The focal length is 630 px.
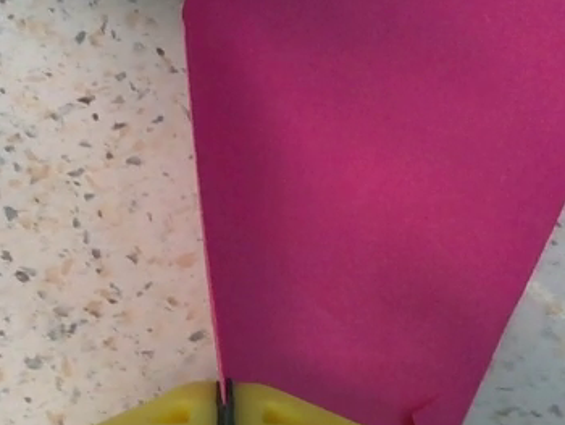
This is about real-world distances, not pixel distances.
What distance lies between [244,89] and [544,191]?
68mm

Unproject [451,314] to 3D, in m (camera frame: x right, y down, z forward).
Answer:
(0.032, 0.020, 0.127)

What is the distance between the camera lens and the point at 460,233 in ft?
0.436

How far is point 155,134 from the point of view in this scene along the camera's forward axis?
128 millimetres

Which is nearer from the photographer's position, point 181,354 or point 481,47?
point 181,354

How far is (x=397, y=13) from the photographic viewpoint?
0.146m

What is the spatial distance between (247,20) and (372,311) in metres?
0.068

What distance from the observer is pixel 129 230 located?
120 mm

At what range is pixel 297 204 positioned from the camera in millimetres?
128

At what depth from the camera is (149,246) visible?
4.73 inches

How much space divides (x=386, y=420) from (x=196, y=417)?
50 mm

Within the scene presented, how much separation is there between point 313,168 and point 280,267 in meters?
0.022

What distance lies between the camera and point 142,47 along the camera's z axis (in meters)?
0.133

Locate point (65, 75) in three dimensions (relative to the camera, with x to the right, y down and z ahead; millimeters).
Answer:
(-46, -29, 128)

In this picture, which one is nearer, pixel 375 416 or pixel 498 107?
pixel 375 416

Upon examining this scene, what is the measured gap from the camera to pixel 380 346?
0.402 feet

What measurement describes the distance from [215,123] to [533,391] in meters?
0.081

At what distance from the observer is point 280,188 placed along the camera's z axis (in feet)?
0.421

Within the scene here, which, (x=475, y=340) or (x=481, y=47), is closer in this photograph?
(x=475, y=340)

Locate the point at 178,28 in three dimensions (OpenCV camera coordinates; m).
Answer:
(-0.023, -0.041, 0.137)

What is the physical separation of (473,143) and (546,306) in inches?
1.43
